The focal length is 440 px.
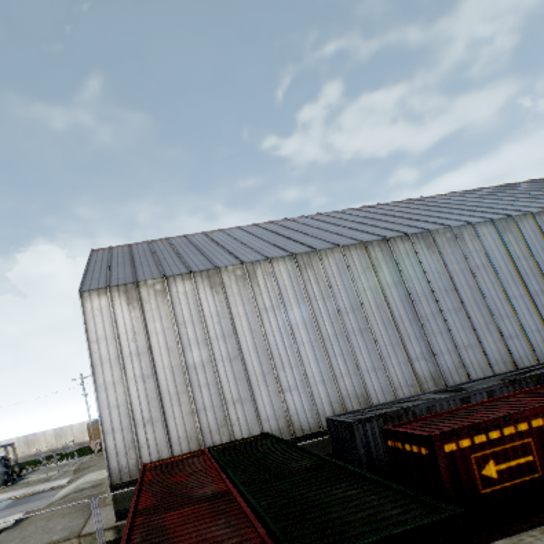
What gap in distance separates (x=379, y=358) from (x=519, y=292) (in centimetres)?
996

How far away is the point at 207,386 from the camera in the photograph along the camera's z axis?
2076 centimetres

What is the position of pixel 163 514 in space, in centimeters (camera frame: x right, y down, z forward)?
(-248, 552, 920)

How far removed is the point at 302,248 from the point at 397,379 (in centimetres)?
909

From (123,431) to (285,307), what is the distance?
33.8 ft

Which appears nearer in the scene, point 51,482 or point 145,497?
point 145,497

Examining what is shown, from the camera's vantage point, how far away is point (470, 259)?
89.3 ft

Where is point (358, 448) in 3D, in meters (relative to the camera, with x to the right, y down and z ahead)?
(3.16, 6.50, 15.67)

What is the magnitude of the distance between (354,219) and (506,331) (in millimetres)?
13342

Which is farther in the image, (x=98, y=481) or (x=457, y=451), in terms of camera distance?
(x=98, y=481)

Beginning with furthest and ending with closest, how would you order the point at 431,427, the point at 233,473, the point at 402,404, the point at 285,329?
the point at 285,329 > the point at 402,404 > the point at 431,427 > the point at 233,473

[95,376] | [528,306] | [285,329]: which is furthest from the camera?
[528,306]

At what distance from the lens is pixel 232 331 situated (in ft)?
73.3

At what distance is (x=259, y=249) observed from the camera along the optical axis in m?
27.2

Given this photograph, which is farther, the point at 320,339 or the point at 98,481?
the point at 98,481

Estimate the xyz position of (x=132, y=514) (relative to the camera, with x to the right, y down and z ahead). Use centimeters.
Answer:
(-327, 568, 941)

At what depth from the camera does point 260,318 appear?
23.0 m

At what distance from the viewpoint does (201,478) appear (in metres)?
12.0

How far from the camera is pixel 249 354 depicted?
71.9ft

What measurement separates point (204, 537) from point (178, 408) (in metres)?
13.3

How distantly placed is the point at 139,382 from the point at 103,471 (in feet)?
52.9

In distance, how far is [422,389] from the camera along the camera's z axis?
22669 mm

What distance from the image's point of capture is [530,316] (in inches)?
1030
